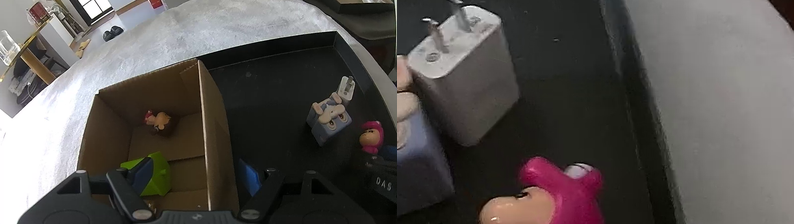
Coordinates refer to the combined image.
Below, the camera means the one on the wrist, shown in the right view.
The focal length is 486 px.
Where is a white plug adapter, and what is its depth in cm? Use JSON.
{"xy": [469, 83], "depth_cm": 17.6}
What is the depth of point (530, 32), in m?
0.228
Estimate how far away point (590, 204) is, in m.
0.129
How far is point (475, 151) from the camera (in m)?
0.195
